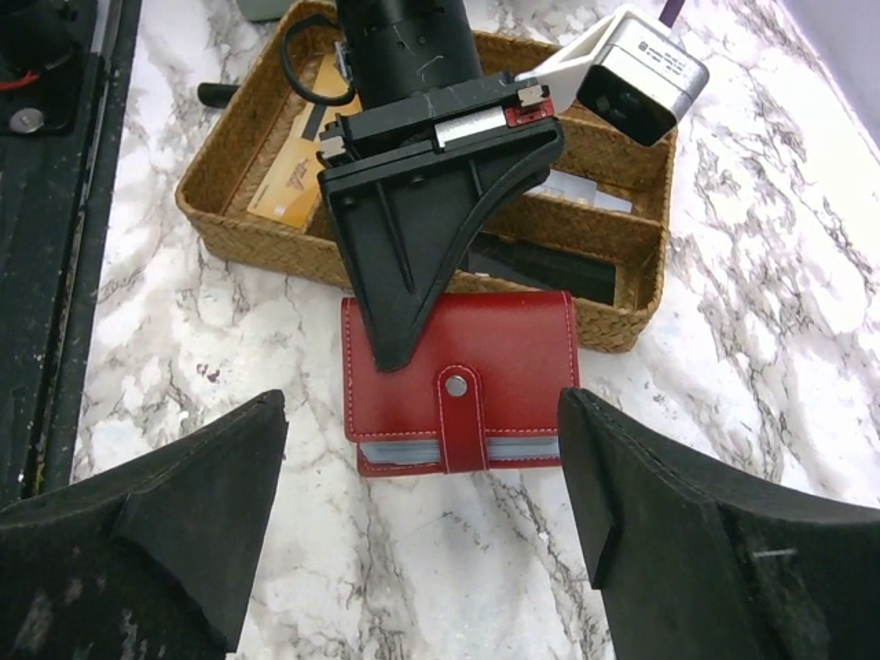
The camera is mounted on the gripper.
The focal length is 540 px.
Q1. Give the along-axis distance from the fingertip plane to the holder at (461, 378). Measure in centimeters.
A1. 5.4 centimeters.

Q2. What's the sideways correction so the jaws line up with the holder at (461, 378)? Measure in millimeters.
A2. Right 13 millimeters.

